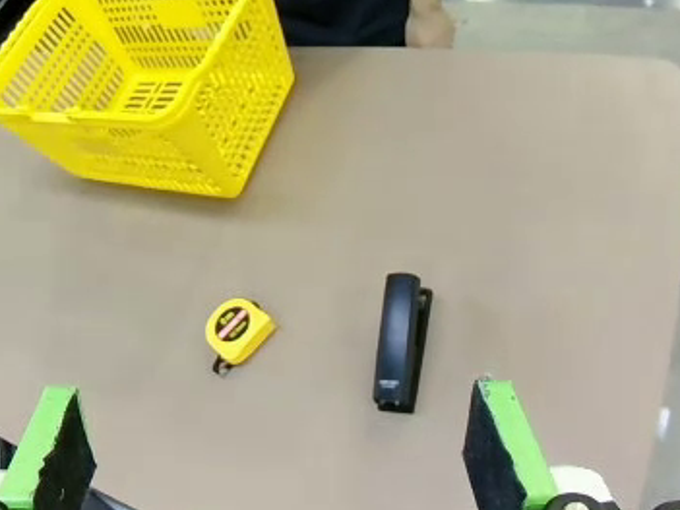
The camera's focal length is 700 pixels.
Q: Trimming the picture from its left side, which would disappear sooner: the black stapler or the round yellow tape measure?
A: the round yellow tape measure
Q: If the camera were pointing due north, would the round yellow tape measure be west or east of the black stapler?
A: west
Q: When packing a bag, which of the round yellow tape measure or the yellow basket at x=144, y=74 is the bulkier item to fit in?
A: the yellow basket
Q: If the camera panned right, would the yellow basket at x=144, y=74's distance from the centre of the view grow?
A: yes
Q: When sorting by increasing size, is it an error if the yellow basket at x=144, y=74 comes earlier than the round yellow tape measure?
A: yes
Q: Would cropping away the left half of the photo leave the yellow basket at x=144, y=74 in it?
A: no
